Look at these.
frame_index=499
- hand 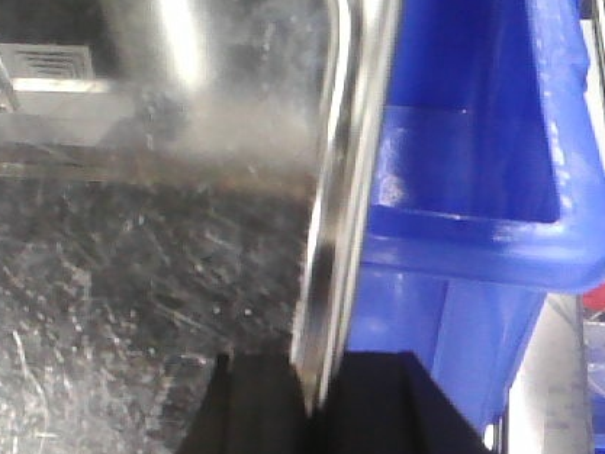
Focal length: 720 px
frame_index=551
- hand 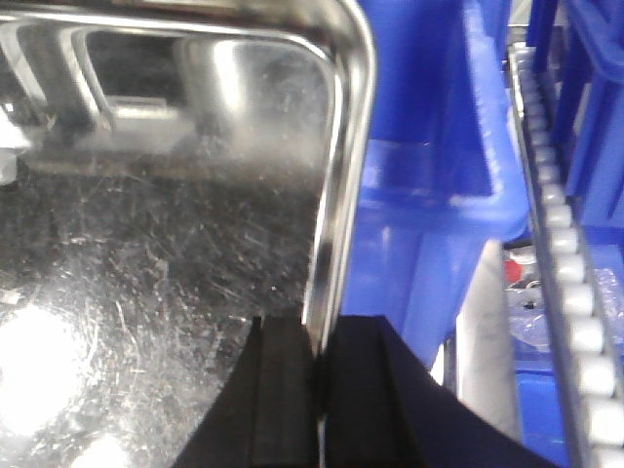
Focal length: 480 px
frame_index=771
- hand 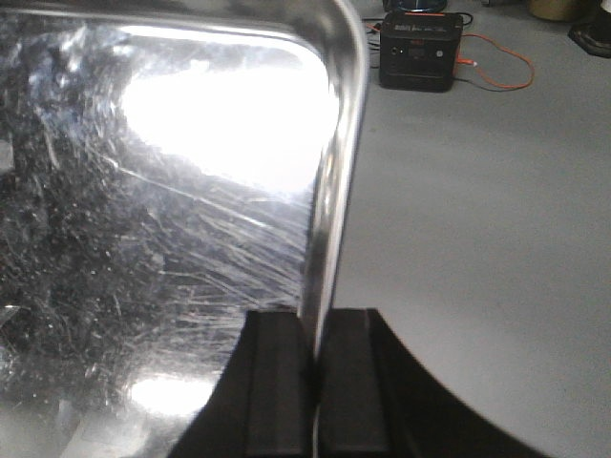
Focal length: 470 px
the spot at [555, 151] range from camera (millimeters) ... 1867
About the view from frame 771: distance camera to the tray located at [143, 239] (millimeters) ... 186
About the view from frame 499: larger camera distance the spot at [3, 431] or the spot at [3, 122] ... spot at [3, 122]
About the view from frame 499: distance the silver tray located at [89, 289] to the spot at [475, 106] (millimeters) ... 434
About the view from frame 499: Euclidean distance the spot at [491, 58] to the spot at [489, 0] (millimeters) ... 57
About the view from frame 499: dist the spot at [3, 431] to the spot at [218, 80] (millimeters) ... 96
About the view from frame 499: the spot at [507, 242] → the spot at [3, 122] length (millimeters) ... 150
